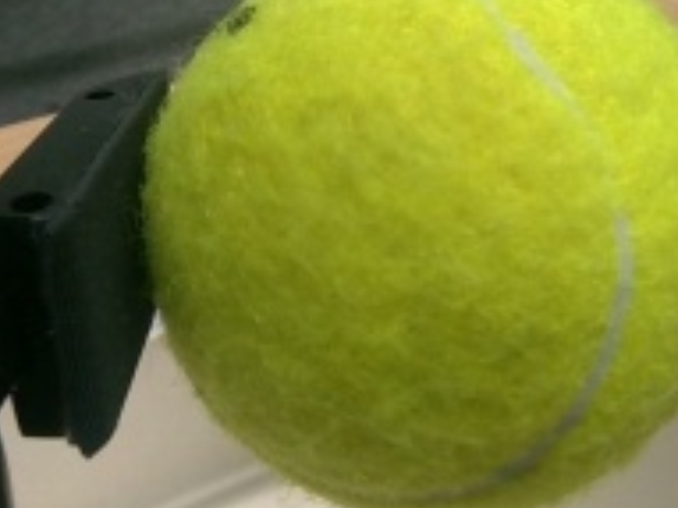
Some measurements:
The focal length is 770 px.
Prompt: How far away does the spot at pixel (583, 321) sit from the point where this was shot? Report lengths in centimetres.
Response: Around 7.0 centimetres.

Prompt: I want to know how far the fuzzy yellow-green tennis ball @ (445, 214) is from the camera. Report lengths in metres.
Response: Around 0.068 metres.

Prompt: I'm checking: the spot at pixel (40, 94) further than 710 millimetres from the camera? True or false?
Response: True.

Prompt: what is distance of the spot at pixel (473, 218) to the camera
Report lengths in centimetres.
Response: Around 6.8 centimetres.

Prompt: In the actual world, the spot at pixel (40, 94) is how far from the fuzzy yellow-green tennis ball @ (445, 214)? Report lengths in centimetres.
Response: Around 140.9 centimetres.

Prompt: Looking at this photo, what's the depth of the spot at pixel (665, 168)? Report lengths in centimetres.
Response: Around 7.2 centimetres.

